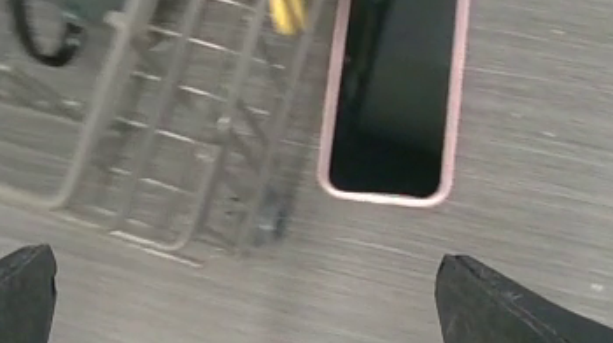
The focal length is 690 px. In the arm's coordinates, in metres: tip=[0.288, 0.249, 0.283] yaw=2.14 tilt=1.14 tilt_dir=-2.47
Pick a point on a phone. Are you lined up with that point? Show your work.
Phone: at (398, 53)
Where the gripper would land if it went straight down: (353, 332)
Error right in the image ≈ 0.035 m
Error up in the image ≈ 0.165 m
Image right, in the arm's axes = (cos(yaw), sin(yaw)) = (cos(2.14), sin(2.14)) = (-0.539, 0.842)
Image up, in the arm's axes = (-sin(yaw), cos(yaw)) = (-0.842, -0.539)
Move = error right · image right + error up · image up = 0.035 · (-0.539, 0.842) + 0.165 · (-0.842, -0.539) = (-0.158, -0.059) m
Target = tip + move = (0.288, 0.249) + (-0.158, -0.059) = (0.130, 0.190) m
Distance to move = √((-0.158)² + (-0.059)²) = 0.169 m
Lined up (within 0.02 m)? 0.169 ≥ 0.02, so no
